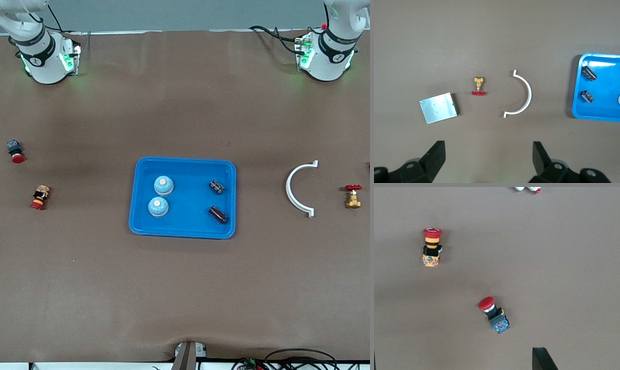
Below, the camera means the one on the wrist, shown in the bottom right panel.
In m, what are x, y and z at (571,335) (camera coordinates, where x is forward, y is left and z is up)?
(0.646, -0.170, -0.132)

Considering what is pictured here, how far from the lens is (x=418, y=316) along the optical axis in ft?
1.999

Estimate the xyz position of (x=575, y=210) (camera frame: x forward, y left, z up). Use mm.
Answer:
(558, -160, 142)

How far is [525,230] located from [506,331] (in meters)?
0.239

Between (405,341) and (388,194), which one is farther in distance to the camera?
(405,341)

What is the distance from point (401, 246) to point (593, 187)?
417 millimetres

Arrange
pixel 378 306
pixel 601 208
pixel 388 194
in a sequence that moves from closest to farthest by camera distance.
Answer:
1. pixel 388 194
2. pixel 601 208
3. pixel 378 306

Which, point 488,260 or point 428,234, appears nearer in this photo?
point 428,234

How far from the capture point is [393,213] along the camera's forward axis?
53.4cm

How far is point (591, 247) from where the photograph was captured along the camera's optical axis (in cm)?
58.3

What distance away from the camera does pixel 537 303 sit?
0.616 m

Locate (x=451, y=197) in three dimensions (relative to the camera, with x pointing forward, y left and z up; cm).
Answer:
(53.3, 9.4, 16.9)

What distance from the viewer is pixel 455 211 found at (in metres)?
0.542

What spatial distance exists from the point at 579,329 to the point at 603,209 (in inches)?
10.84

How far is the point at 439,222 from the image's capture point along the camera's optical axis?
54.7 cm

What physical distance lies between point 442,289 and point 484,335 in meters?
0.149

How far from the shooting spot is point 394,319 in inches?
23.94

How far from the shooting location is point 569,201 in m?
0.550

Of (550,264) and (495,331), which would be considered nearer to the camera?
(550,264)

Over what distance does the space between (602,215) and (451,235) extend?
0.317 meters

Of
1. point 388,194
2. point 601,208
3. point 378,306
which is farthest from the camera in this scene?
point 378,306

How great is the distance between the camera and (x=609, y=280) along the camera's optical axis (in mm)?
609

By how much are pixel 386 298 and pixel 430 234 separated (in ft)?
0.630
